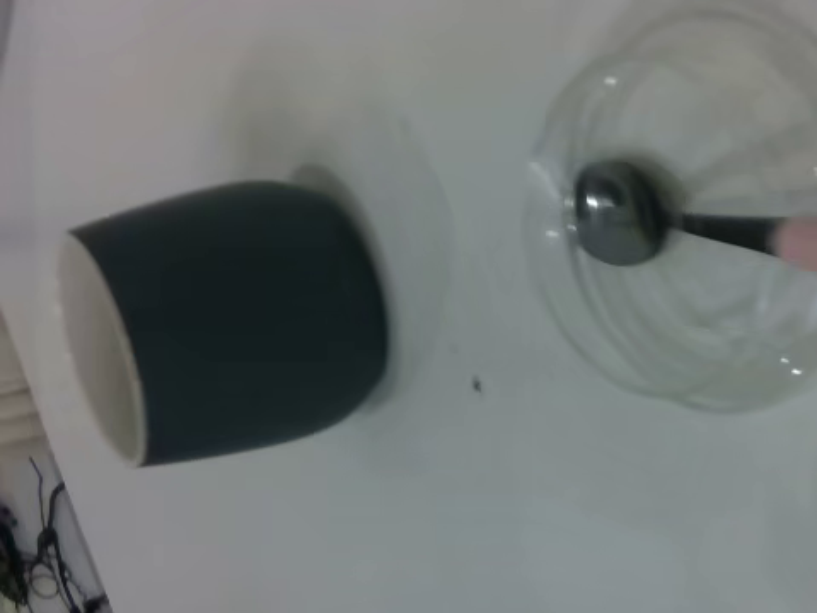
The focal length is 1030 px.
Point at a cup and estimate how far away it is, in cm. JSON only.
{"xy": [225, 313], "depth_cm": 32.7}
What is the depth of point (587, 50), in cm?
25.4
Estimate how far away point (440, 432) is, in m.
0.361
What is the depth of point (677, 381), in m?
0.261
